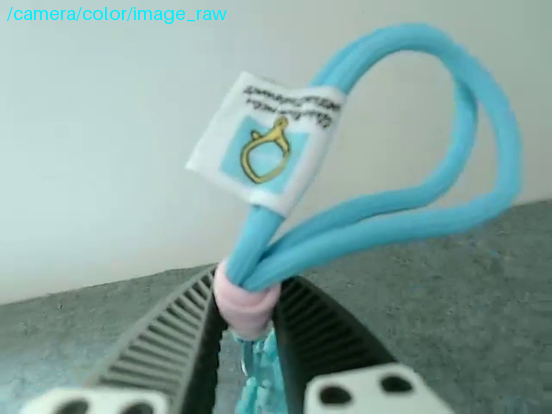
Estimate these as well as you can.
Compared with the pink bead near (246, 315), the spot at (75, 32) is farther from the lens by 257 millimetres.
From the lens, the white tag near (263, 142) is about 89 millimetres away.
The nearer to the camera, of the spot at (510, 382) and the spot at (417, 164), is the spot at (510, 382).
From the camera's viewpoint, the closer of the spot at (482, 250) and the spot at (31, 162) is the spot at (31, 162).
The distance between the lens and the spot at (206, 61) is 396 millimetres.
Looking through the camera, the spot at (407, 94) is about 447 millimetres away.
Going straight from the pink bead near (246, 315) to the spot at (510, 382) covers 396 millimetres.
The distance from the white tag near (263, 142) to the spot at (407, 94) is 408 millimetres.
